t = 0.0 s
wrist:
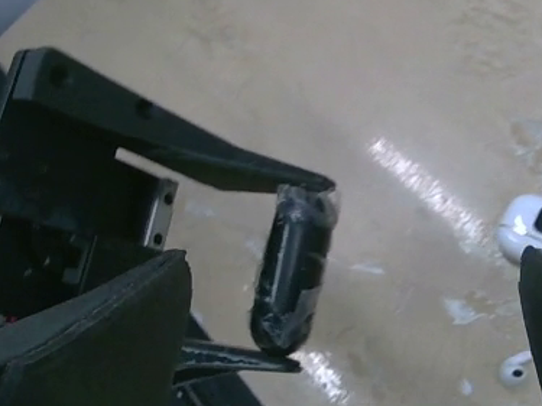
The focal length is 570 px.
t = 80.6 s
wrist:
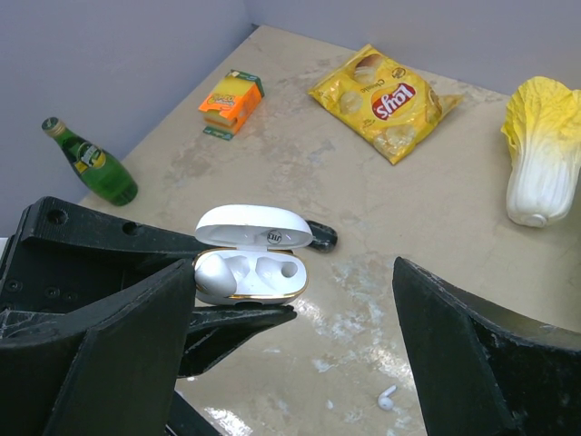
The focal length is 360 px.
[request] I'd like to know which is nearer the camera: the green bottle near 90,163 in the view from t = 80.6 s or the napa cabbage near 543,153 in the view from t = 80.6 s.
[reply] When the green bottle near 90,163 in the view from t = 80.6 s and the napa cabbage near 543,153 in the view from t = 80.6 s are compared by distance to the camera, the closer is the napa cabbage.
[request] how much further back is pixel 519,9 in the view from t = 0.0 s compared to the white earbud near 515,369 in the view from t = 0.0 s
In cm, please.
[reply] Subtracting the depth of the white earbud near 515,369 in the view from t = 0.0 s from that of pixel 519,9 in the view from t = 0.0 s gives 8.7 cm.
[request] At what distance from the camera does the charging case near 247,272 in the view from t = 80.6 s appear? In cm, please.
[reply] The distance between the lens and the charging case near 247,272 in the view from t = 80.6 s is 16.1 cm.
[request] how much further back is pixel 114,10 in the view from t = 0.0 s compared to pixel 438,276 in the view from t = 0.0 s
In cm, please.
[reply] The range offset of pixel 114,10 in the view from t = 0.0 s beyond pixel 438,276 in the view from t = 0.0 s is 21.7 cm.
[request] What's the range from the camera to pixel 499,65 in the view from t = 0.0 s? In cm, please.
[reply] The distance between the lens and pixel 499,65 in the view from t = 0.0 s is 40.2 cm.
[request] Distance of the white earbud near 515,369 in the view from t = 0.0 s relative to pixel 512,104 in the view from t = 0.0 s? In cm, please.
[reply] Going straight from pixel 512,104 in the view from t = 0.0 s to the white earbud near 515,369 in the view from t = 0.0 s covers 18.6 cm.
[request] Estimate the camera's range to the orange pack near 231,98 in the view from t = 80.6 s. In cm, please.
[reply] From the look of it, the orange pack near 231,98 in the view from t = 80.6 s is 67.5 cm from the camera.
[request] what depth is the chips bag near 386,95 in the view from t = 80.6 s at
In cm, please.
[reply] The chips bag near 386,95 in the view from t = 80.6 s lies at roughly 64.0 cm from the camera.
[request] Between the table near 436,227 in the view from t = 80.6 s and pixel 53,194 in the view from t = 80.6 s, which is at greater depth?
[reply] Out of the table near 436,227 in the view from t = 80.6 s and pixel 53,194 in the view from t = 80.6 s, the one further from the camera is pixel 53,194 in the view from t = 80.6 s.
